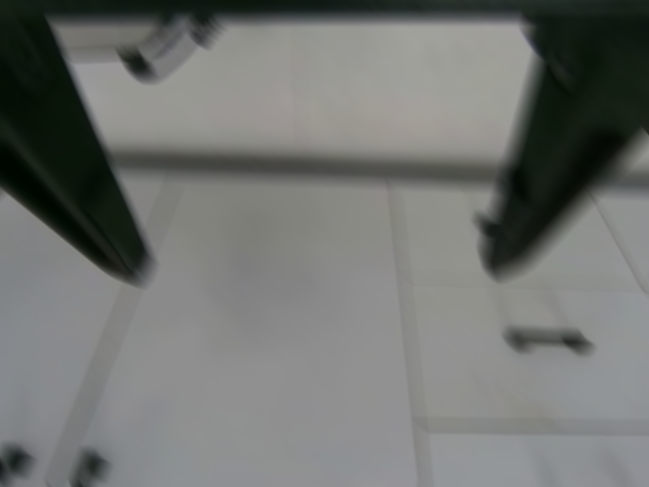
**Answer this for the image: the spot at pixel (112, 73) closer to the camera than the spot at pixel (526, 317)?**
No.

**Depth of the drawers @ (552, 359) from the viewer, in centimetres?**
Roughly 58.0 centimeters from the viewpoint.

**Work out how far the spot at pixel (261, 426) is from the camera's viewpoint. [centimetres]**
52.1 centimeters, roughly.

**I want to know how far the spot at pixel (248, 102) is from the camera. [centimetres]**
Its depth is about 80.3 centimeters.

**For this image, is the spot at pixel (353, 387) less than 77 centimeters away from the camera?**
Yes.

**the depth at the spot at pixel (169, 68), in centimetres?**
Around 76.8 centimeters.

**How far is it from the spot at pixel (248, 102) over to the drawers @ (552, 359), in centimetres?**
Straight line: 64.4 centimeters.

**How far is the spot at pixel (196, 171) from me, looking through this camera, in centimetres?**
Estimated at 89.8 centimeters.

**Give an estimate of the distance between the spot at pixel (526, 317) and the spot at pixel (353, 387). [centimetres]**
The distance is about 27.1 centimeters.

